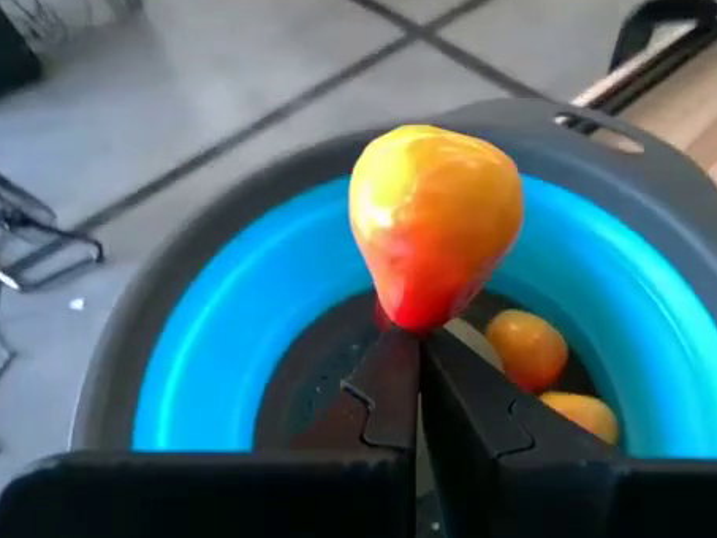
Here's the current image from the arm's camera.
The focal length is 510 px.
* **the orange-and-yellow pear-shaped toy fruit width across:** 1.2 inches
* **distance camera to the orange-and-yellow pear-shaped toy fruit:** 3.4 inches
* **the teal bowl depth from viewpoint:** 6.7 inches
